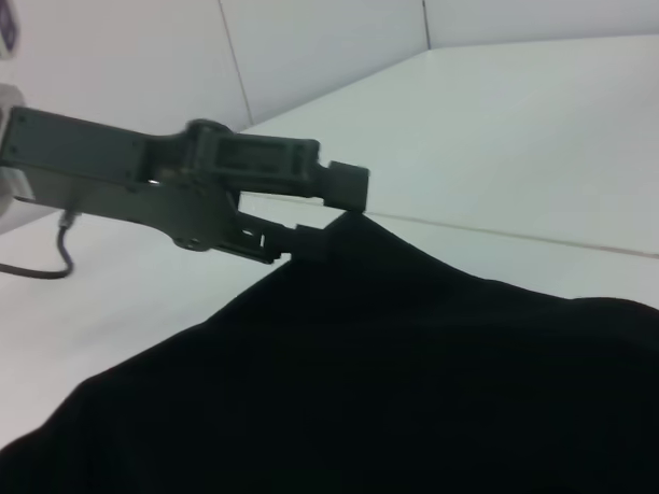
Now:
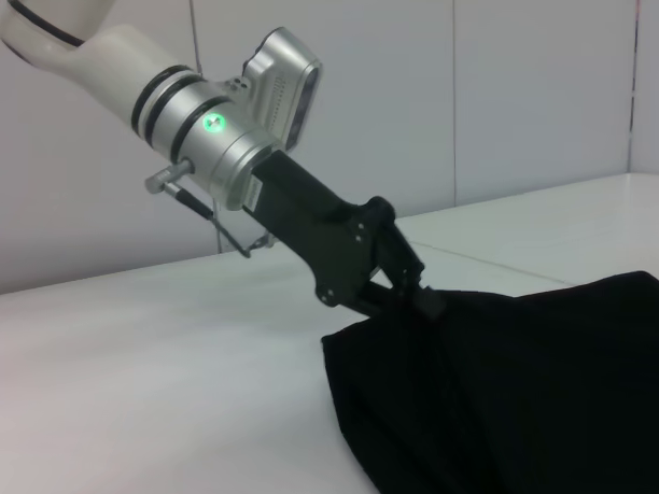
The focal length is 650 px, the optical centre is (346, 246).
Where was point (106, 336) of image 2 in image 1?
out of view
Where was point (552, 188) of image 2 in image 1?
[355, 82]
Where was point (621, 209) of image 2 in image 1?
[420, 96]
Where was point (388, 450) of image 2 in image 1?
out of view
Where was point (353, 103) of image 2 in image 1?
[93, 25]
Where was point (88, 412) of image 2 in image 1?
out of view
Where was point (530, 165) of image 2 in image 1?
[325, 60]
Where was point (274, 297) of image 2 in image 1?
[14, 303]
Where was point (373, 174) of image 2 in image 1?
[143, 107]
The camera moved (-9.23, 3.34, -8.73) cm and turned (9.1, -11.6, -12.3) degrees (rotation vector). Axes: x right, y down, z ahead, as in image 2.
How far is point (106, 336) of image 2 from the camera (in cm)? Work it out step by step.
In image 1: out of view, so can't triangulate
Depth: about 55.4 cm
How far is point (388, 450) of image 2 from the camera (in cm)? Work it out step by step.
In image 1: out of view, so can't triangulate
Depth: about 34.5 cm
